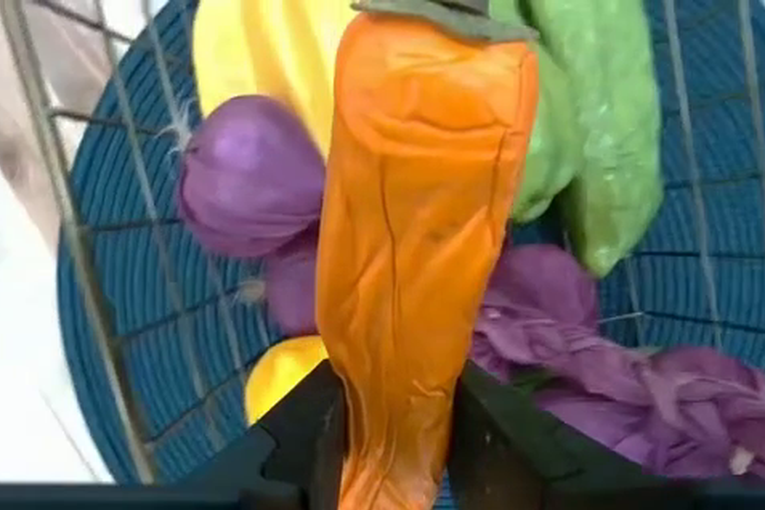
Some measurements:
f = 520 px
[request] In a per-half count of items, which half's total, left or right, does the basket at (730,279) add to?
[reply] Right.
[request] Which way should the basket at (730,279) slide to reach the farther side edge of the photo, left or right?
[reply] Left.
